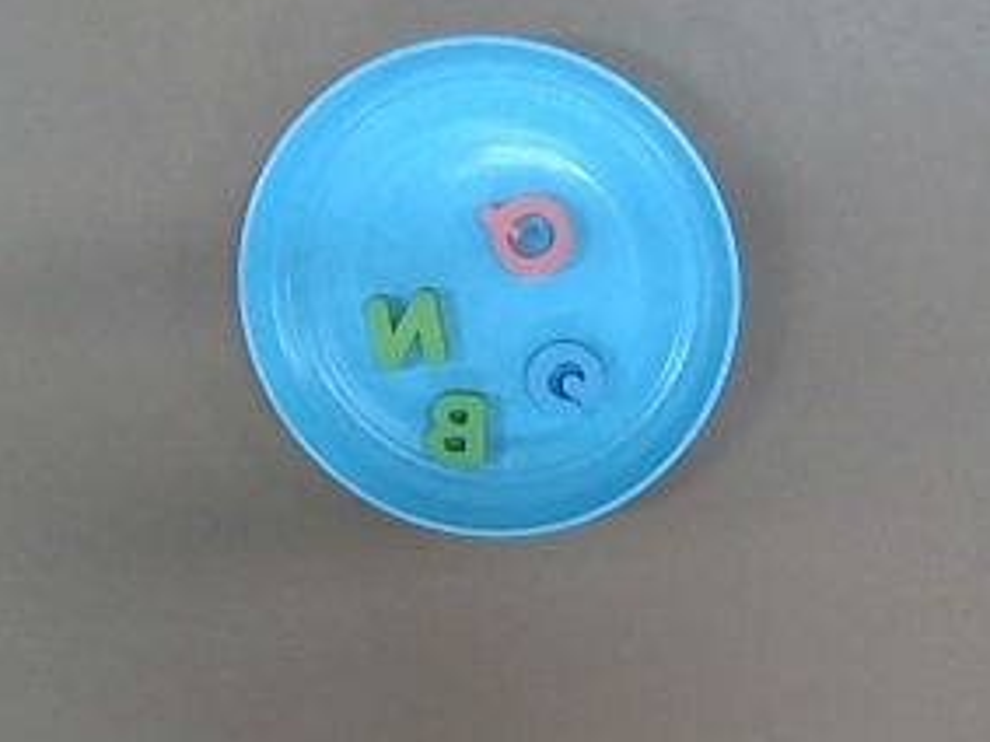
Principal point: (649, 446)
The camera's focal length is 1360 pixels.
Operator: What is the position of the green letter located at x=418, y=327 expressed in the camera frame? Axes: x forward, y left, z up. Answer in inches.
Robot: (21.7, 3.7, 1.9)
